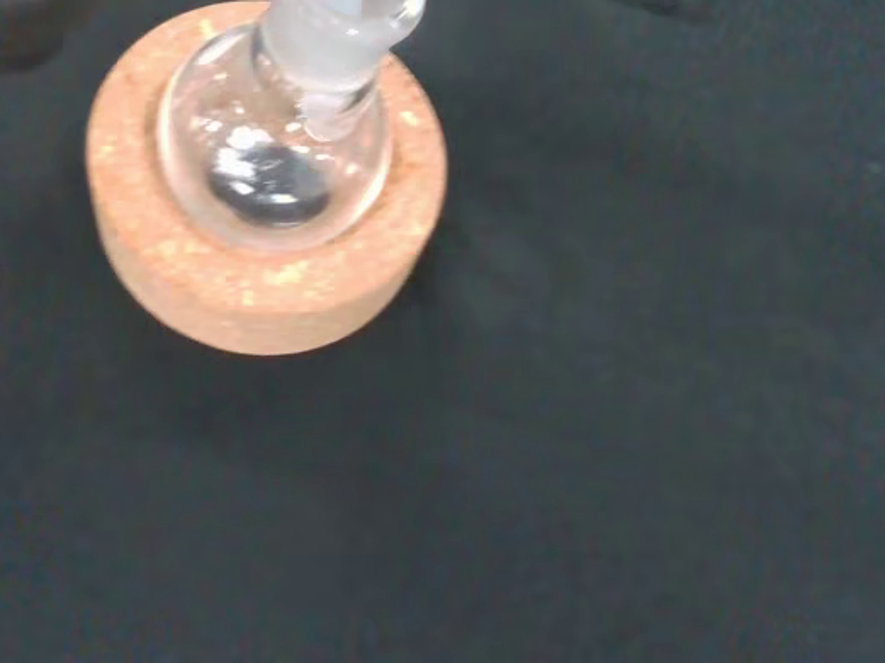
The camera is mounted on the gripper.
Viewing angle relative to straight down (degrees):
23 degrees
